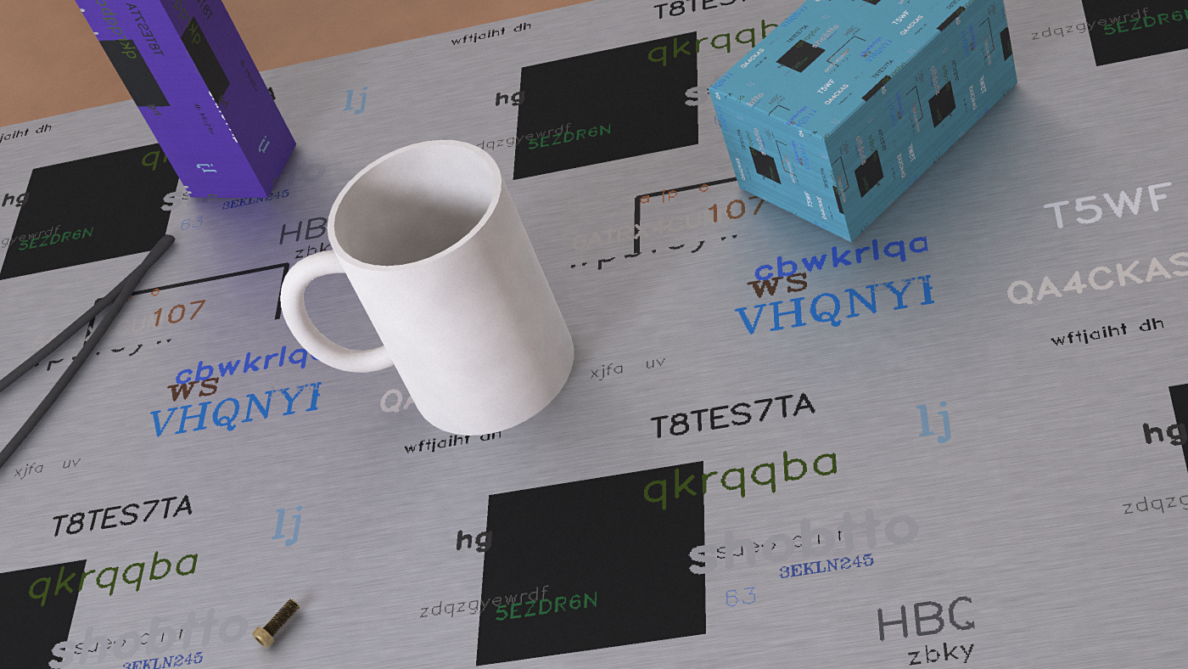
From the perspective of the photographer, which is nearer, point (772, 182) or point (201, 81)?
point (772, 182)

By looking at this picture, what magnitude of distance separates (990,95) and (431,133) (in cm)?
28.8

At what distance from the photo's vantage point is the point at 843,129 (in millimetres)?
861

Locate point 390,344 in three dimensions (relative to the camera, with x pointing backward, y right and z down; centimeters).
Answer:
(-85.8, -8.7, 0.4)

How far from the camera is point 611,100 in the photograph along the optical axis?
1.014 m

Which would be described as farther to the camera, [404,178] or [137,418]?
[137,418]

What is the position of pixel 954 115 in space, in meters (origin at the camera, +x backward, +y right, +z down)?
(-0.914, 0.163, -0.099)

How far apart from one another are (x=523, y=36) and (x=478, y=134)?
0.245 feet

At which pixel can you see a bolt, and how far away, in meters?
(275, 624), 0.836 meters

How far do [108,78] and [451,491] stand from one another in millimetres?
1969

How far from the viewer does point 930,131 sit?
0.906 m

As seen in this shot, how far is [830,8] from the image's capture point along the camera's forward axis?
912 mm

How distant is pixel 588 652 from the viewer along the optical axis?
0.790 meters

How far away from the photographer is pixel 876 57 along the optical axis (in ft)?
2.888

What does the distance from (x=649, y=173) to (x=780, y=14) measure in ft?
0.396

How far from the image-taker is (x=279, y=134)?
1045 mm

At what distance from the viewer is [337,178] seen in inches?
40.67

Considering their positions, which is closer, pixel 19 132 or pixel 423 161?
pixel 423 161
